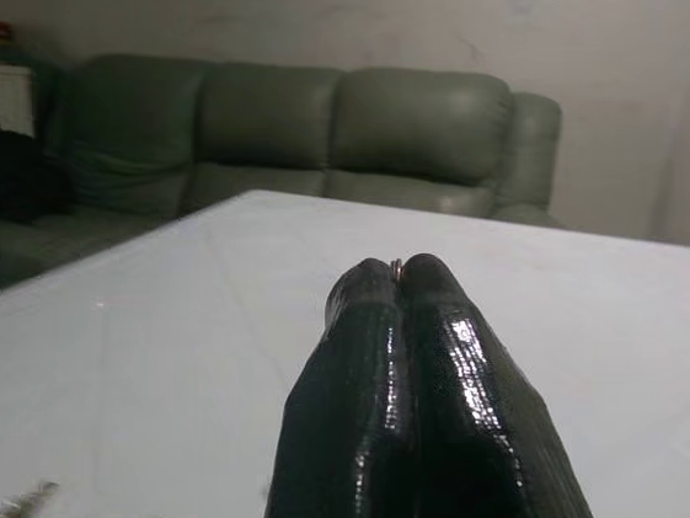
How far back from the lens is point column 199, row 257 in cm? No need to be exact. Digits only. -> 55
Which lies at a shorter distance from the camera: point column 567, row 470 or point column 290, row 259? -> point column 567, row 470
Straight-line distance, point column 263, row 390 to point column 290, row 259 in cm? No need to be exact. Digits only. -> 25
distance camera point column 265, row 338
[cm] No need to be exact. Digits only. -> 40
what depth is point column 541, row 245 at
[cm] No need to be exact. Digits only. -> 78
